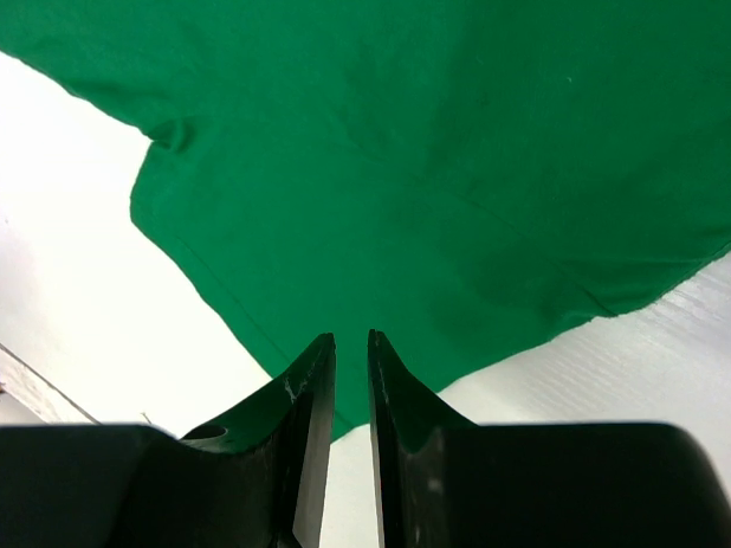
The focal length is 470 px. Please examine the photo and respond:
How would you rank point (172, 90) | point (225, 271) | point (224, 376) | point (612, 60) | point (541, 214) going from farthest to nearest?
point (224, 376) → point (225, 271) → point (172, 90) → point (541, 214) → point (612, 60)

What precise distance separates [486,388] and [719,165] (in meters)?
0.119

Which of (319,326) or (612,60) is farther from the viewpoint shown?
(319,326)

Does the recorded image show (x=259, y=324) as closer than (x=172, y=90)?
No

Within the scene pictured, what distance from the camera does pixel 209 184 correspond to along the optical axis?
226mm

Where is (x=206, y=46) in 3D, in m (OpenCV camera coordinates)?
(-0.065, -0.093, 0.191)

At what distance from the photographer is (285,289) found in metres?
0.235

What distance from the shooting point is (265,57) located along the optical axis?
0.180 m

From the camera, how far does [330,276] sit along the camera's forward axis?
0.709ft

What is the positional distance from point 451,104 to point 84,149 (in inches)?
8.50

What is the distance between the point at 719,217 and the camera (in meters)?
0.129

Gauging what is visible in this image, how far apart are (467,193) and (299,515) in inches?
4.79

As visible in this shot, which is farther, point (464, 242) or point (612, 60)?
point (464, 242)

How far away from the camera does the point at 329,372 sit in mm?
126

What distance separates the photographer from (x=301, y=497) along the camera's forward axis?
78mm

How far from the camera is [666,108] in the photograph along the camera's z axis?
0.413 ft

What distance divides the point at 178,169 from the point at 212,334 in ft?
0.340

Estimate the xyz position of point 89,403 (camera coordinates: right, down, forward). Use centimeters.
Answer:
(-26.2, 12.2, 43.8)

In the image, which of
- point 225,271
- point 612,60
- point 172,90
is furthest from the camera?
point 225,271

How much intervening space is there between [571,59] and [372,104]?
6.7cm

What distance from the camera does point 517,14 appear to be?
133 mm

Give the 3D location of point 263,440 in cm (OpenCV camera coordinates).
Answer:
(-1.5, 2.4, 6.7)
